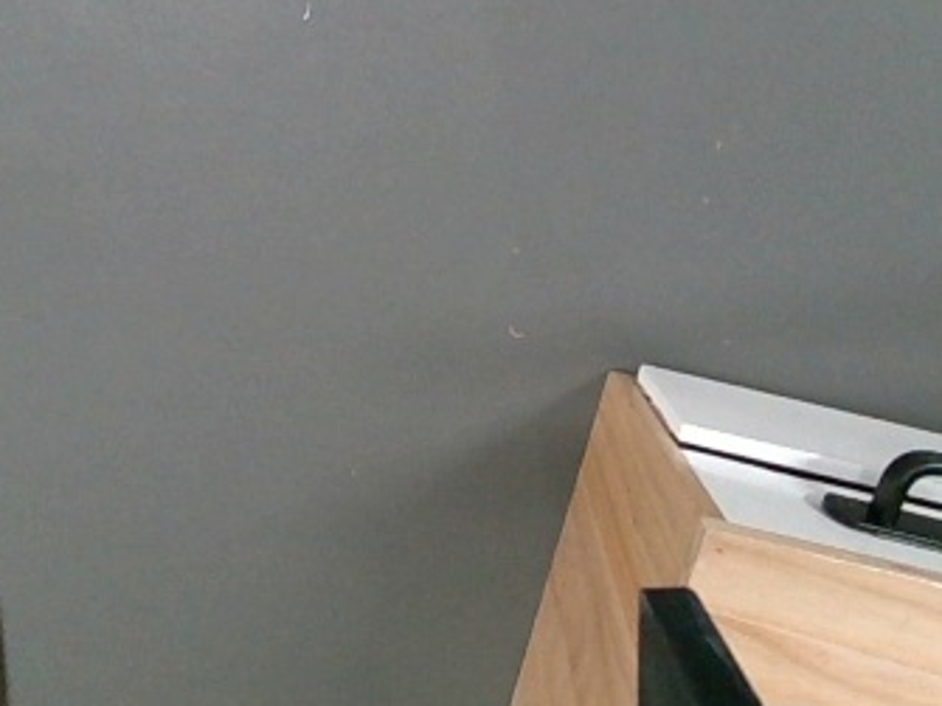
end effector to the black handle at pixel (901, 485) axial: 276 mm
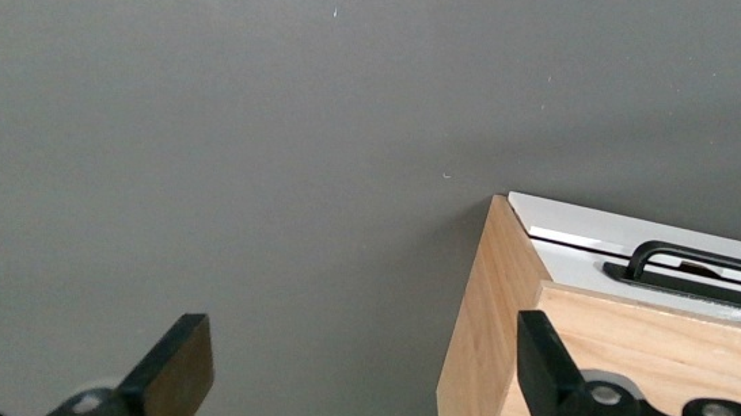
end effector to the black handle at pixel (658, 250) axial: 246 mm
